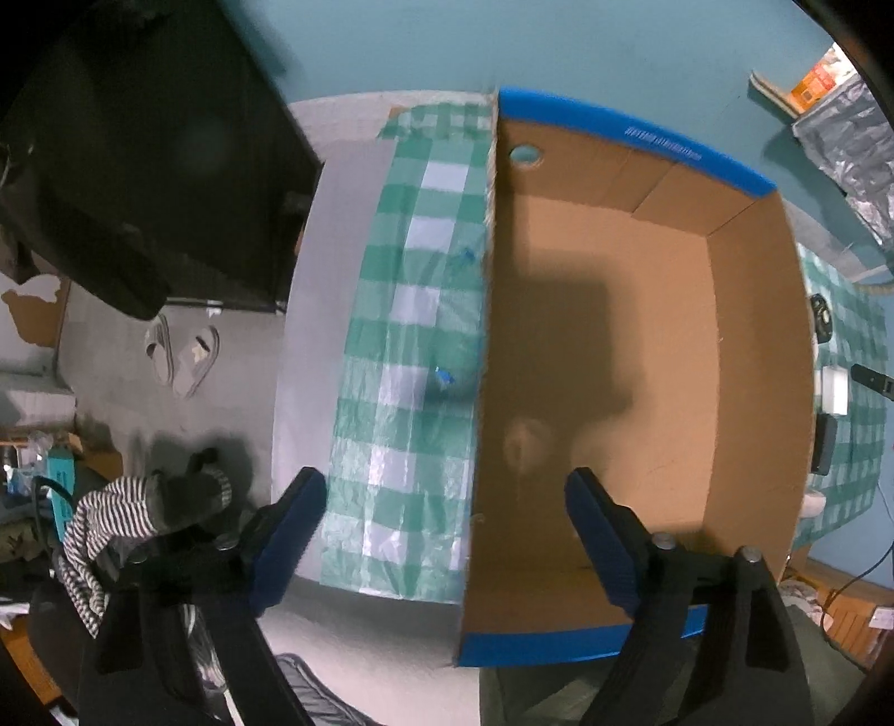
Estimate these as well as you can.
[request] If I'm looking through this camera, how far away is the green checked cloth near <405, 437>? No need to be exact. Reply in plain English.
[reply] Looks like 9 inches.
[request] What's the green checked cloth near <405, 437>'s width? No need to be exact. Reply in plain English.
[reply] Roughly 4 inches.
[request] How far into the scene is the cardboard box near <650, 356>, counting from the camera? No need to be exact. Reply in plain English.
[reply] Roughly 9 inches.
